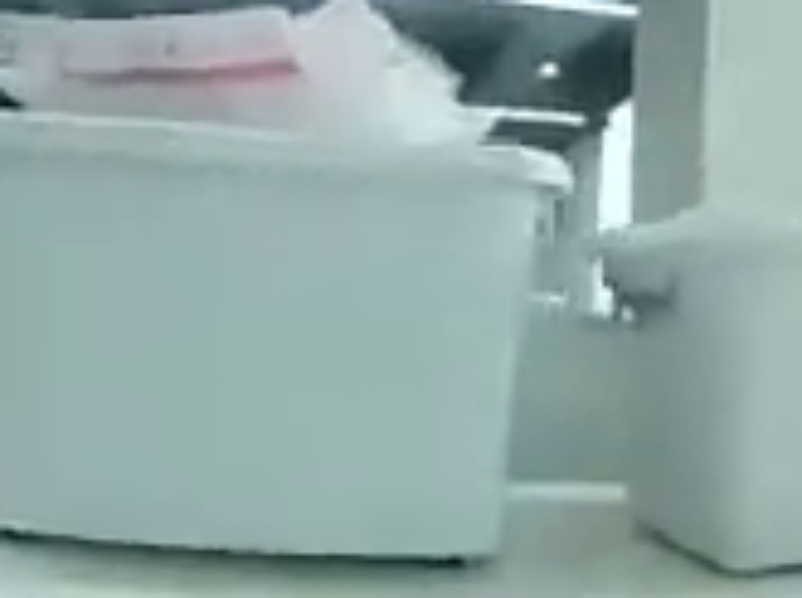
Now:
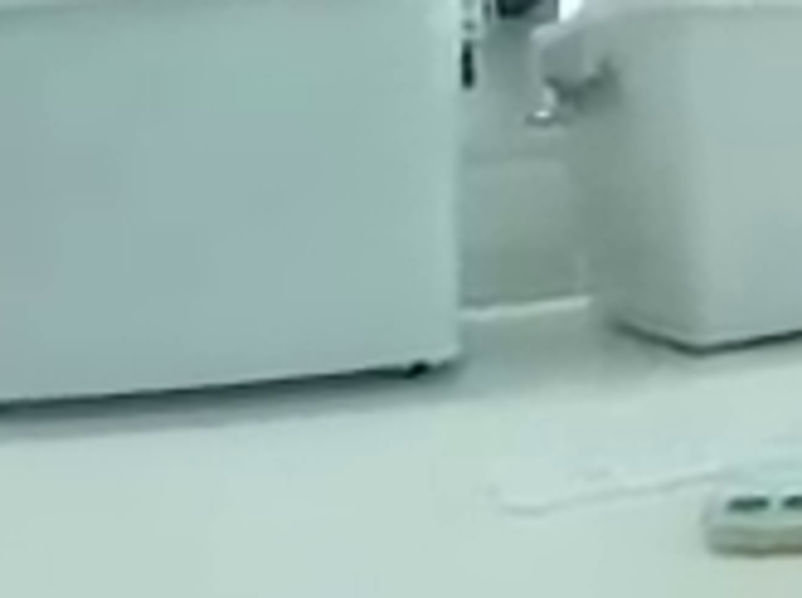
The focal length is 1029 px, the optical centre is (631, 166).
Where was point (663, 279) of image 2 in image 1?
[703, 502]
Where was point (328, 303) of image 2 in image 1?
[370, 487]
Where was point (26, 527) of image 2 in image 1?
out of view
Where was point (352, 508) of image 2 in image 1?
out of view
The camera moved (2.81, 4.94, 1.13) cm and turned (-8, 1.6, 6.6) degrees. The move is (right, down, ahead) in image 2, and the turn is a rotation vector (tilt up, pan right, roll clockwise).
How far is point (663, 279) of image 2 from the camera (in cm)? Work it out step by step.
In image 1: (703, 502)
Lens distortion: too large to triangulate
Depth by eye ≈ 70.0 cm
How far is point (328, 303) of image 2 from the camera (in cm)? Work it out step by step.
In image 1: (370, 487)
Lens distortion: too large to triangulate
Depth by eye ≈ 63.3 cm
